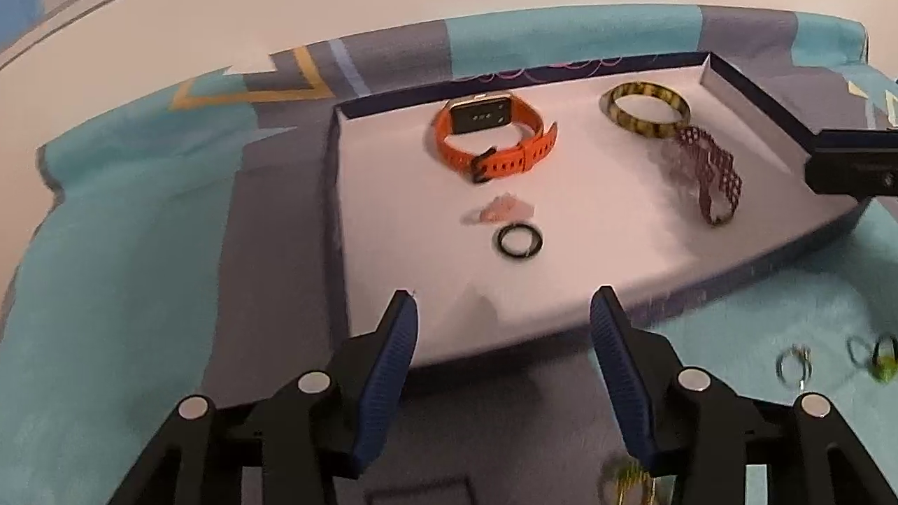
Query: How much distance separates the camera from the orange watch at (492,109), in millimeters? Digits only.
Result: 271
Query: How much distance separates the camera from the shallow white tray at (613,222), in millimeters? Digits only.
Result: 221
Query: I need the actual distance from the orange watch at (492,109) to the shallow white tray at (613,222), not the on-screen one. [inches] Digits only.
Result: 4.2
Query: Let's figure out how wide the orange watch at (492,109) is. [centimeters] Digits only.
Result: 6.8
